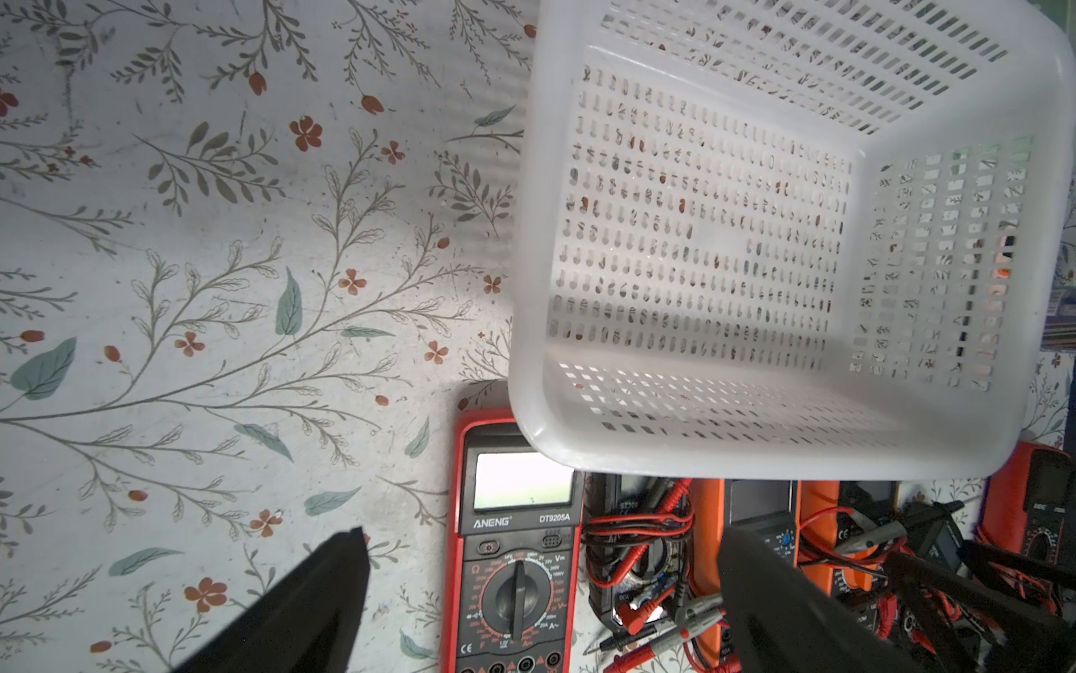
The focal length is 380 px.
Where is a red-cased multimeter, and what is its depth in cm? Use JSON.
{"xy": [517, 496], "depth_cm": 23.2}
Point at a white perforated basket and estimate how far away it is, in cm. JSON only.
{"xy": [793, 188], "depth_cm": 31.2}
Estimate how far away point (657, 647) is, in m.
0.27
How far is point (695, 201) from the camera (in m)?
0.28
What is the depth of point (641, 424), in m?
0.19
